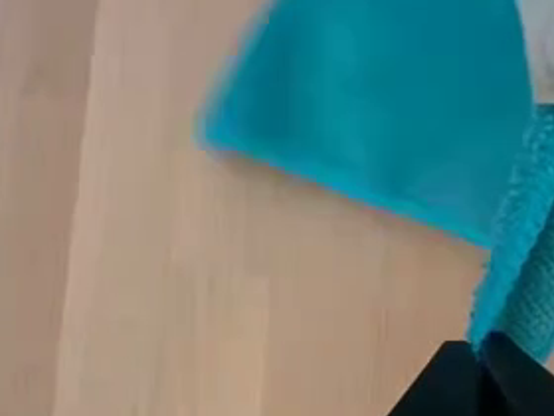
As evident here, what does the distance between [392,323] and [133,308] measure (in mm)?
109

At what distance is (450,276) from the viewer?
0.242 m

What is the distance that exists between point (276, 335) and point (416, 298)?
0.059 metres

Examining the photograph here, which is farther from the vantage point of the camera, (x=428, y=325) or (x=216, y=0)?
(x=216, y=0)

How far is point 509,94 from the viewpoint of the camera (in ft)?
0.789

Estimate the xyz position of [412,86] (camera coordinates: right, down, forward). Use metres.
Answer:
(0.054, -0.048, 0.253)

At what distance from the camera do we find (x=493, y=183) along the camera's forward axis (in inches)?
9.36

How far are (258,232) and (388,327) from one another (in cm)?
6.6

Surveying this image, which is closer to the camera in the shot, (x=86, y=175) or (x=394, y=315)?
(x=394, y=315)

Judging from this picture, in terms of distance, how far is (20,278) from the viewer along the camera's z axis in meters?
0.299

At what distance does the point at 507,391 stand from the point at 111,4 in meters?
0.268

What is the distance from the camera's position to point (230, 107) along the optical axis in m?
0.276

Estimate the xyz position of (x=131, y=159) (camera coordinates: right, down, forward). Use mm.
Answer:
(-59, -20, 289)

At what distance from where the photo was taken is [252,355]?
263 millimetres

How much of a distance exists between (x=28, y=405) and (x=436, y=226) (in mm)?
189

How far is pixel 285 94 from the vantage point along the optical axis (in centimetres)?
26.9

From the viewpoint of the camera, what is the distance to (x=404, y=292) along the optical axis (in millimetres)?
247

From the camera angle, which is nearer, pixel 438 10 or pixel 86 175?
pixel 438 10

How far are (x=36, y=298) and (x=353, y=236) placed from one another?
140mm

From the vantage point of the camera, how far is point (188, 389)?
270 mm

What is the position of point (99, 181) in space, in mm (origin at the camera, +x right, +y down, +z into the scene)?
(-73, -10, 293)
